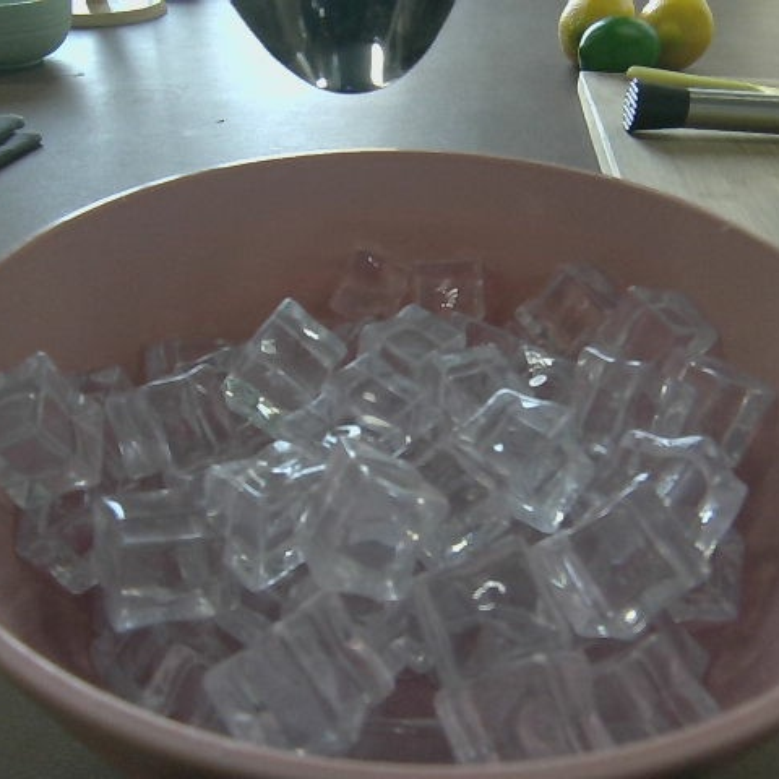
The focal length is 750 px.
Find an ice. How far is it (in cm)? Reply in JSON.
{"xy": [529, 710], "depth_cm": 13.3}
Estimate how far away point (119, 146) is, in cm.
51.6
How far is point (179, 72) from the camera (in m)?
0.67
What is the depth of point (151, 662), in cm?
15.4
